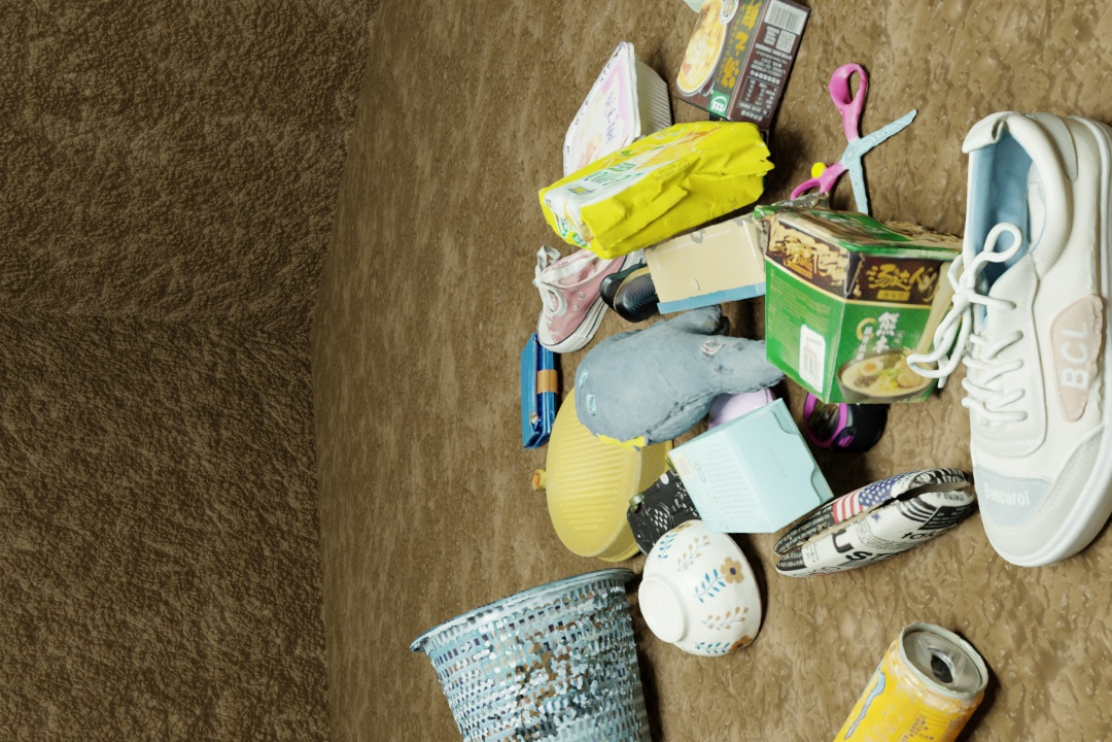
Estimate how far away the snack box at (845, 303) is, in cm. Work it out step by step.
Opposite edges: (765, 303), (951, 303)
Physical size ≈ 11.7 cm
Size in the image = 951 - 765 = 186 px
Focal length ≈ 940 px
Distance from the camera = focal length · physical size / size in the image = 940 · 11.7 / 186 = 59.1 cm
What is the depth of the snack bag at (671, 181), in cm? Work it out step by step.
Opposite edges: (553, 230), (765, 142)
Physical size ≈ 19.6 cm
Size in the image = √((765 - 553)² + (230 - 142)²) = 230 px
Distance from the camera = focal length · physical size / size in the image = 940 · 19.6 / 230 = 80.1 cm
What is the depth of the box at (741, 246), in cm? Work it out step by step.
Opposite edges: (647, 265), (827, 204)
Physical size ≈ 15.0 cm
Size in the image = √((827 - 647)² + (265 - 204)²) = 190 px
Distance from the camera = focal length · physical size / size in the image = 940 · 15.0 / 190 = 74.2 cm
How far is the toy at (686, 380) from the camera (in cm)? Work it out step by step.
Opposite edges: (591, 433), (762, 341)
Physical size ≈ 16.5 cm
Size in the image = √((762 - 591)² + (433 - 341)²) = 194 px
Distance from the camera = focal length · physical size / size in the image = 940 · 16.5 / 194 = 79.9 cm
